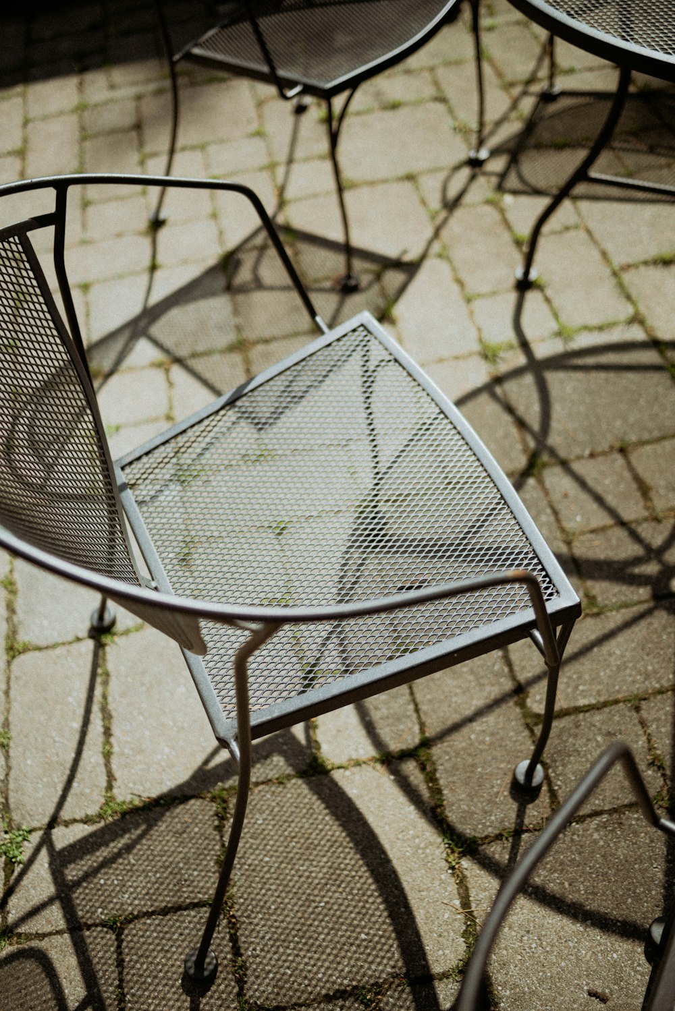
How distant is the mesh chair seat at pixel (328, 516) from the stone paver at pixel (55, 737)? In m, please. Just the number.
0.52

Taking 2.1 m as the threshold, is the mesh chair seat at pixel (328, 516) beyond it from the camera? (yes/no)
No.

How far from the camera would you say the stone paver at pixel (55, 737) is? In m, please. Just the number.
1.48

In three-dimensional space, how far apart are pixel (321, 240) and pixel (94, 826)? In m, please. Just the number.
1.06

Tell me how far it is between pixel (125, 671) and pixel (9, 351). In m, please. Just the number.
0.55

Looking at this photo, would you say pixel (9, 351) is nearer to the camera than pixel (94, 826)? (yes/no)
Yes.

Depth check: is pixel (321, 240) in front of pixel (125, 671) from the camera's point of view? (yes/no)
No.

